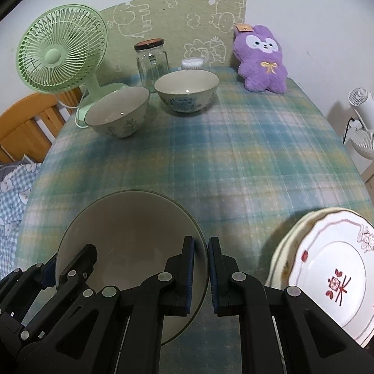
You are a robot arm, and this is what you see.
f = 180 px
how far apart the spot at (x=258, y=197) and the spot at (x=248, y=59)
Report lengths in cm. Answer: It comes to 35.7 cm.
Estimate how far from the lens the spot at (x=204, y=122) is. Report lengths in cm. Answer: It's 32.0 cm away.
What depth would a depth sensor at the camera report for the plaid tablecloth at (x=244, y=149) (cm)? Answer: Around 27.5 cm.
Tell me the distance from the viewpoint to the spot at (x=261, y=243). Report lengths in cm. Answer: About 19.5 cm from the camera.
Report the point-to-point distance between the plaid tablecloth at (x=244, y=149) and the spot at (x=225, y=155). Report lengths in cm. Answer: I get 3.5 cm.
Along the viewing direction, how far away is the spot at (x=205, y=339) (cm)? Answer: I'd estimate 14.2 cm.
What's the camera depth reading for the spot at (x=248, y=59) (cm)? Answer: About 33.7 cm.
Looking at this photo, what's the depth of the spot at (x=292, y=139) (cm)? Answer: I'd estimate 28.2 cm.
